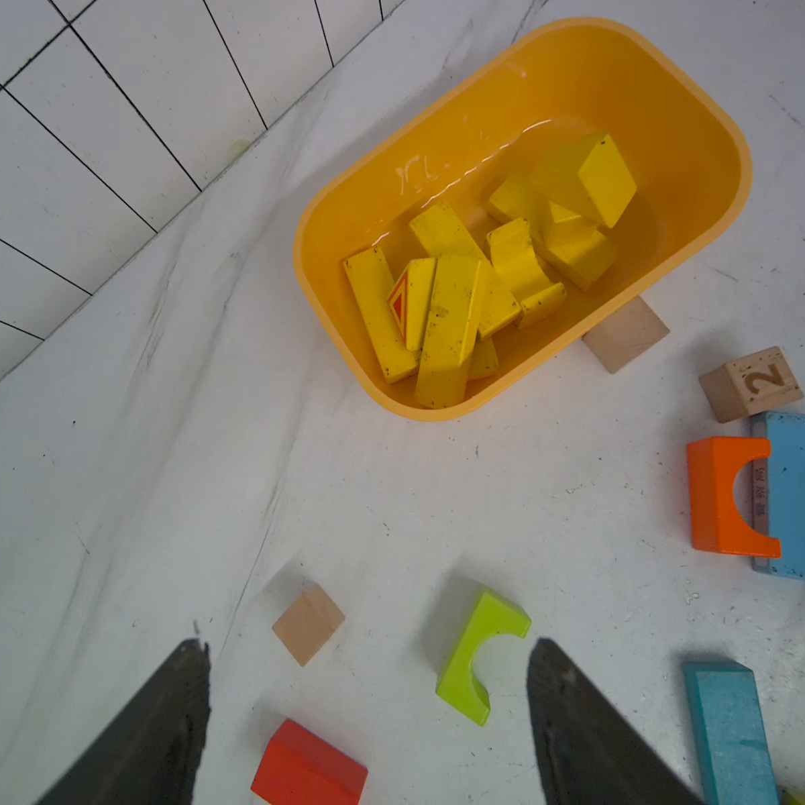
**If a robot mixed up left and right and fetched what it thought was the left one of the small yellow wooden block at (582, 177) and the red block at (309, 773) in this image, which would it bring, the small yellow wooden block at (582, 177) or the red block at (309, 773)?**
The small yellow wooden block

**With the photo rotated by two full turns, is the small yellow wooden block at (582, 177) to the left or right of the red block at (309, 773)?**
Right

